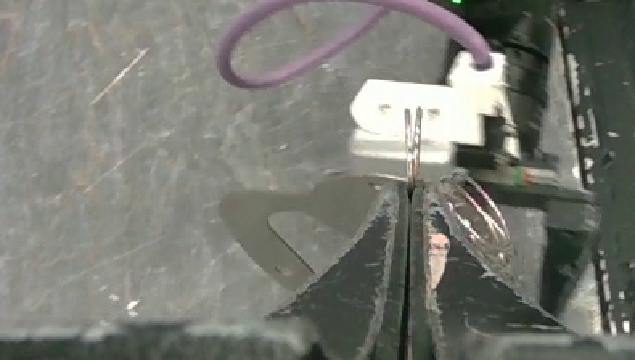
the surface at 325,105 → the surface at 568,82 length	193 mm.
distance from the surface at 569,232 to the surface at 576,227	6 mm.
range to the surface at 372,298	90 mm.
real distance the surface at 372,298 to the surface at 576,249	239 mm.
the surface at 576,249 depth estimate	303 mm.
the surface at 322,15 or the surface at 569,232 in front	The surface at 569,232.
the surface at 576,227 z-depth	288 mm.
